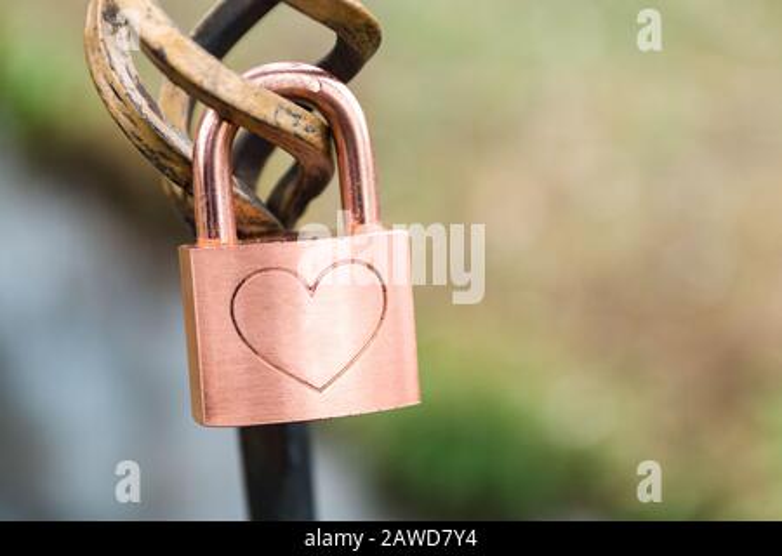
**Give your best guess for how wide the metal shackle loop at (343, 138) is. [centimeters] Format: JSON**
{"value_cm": 3}

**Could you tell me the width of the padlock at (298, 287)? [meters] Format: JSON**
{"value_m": 0.04}

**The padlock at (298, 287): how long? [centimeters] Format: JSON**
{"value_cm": 6}

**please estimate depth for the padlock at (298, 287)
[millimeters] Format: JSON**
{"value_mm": 269}

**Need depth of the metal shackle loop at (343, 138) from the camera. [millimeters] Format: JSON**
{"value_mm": 275}

